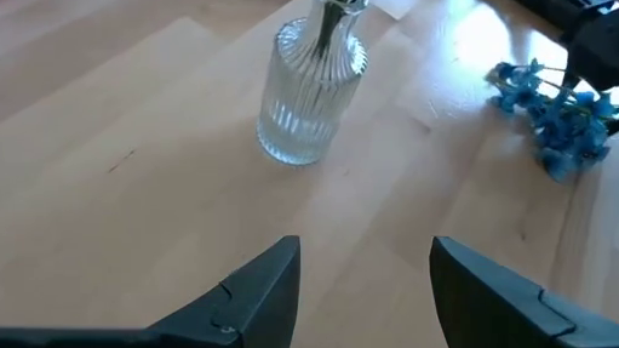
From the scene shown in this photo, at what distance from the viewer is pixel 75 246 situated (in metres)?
0.233

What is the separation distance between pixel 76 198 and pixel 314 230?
0.154 m

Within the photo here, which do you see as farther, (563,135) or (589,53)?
(563,135)

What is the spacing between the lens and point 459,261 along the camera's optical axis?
0.271ft

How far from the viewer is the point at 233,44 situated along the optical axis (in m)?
0.352

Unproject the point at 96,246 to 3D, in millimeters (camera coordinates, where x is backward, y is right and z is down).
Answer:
(-235, -128, 44)

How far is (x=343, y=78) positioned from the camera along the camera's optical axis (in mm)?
239

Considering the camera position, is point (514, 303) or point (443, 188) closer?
point (514, 303)

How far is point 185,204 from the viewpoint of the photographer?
26.3 cm

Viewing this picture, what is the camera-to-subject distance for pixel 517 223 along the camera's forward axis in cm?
32.5

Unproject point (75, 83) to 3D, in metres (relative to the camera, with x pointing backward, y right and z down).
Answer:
(-0.291, -0.171, -0.066)

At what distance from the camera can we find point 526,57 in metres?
0.459

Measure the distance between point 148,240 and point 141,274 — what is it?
2.2 centimetres

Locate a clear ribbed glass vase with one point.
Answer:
[309, 86]

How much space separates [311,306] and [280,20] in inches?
10.70

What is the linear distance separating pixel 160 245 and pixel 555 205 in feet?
1.090

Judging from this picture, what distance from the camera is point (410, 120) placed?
35.6cm

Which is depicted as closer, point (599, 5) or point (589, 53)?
point (589, 53)
